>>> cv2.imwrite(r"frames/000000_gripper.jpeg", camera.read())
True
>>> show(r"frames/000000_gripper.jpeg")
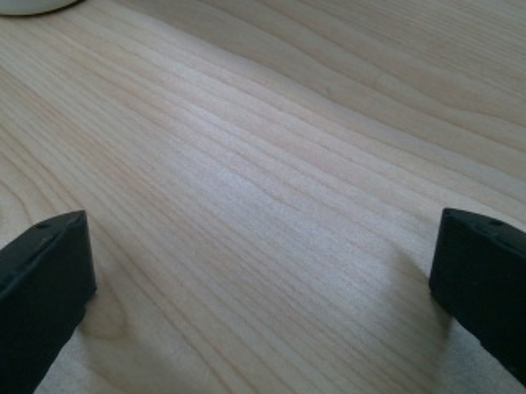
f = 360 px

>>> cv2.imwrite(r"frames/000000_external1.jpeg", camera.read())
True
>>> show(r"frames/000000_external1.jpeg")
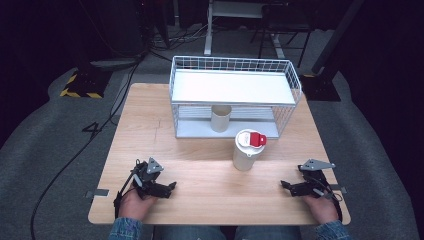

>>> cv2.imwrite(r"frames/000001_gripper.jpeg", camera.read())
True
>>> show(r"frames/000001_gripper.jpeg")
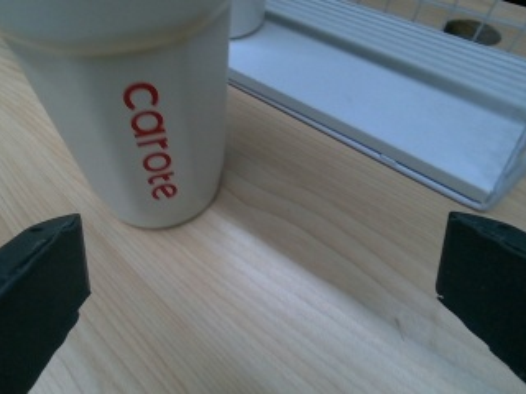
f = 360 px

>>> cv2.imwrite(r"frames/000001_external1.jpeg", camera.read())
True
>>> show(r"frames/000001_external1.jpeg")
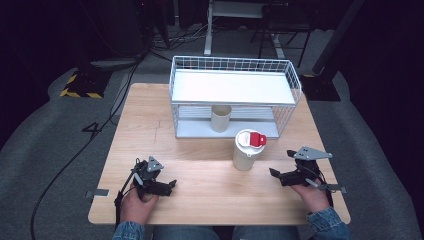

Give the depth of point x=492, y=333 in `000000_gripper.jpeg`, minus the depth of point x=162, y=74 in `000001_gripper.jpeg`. -3.9 cm
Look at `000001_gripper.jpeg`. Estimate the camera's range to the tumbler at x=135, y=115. Roughly 12.0 cm
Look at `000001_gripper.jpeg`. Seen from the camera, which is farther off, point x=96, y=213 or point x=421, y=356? Point x=96, y=213
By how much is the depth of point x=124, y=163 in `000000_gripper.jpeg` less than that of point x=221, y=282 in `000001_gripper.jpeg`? 6.0 cm
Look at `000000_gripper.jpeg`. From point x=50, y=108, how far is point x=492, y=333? Roughly 13.9 cm
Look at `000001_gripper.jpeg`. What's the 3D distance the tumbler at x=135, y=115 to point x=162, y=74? Roughly 1.8 cm
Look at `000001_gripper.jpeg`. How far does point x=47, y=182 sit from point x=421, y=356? Roughly 21.3 cm
